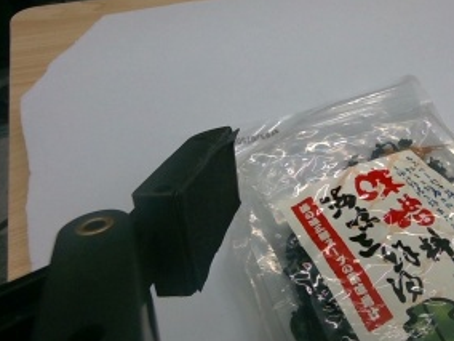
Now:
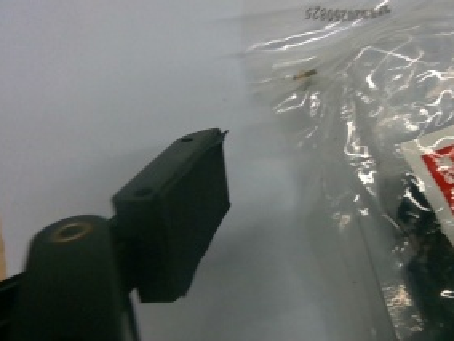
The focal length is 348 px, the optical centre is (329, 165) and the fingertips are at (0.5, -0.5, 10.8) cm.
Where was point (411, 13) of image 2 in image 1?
[290, 129]
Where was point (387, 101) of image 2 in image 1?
[267, 181]
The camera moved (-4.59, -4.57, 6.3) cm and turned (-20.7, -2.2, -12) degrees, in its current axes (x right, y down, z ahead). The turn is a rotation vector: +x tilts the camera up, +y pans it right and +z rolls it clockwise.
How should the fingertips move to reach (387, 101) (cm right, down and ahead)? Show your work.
Match in image 1: (267, 181)
Lens distortion: small
Without the rotation = (267, 181) rotated by (20.7, 2.2, 12) degrees = (289, 40)
Disparity in x = 289 - 387 = -98 px
Pixels from centre = 289 - 329 = -40 px
Depth = (focal length * move right - pixels from centre * move ahead) / disparity = (348 * (-4.59) - (-40) * 6.3) / (-98) = (-1597.32 - (-252)) / (-98) = -1345.32 / (-98) = 13.7 cm
Right of the camera = (x - centre x) * depth / focal length = (387 - 329) * 13.7 / 348 = 2.3 cm
Down from the camera = (y - centre y) * depth / focal length = (101 - 165) * 13.7 / 348 = -2.5 cm
From the fingertips = (right, down, depth) - fingertips = (2.3, -2.5, 13.7) - (0.5, -0.5, 10.8) = (1.8, -2.0, 2.9) cm
If I closed now, would that point be between the fingertips? no
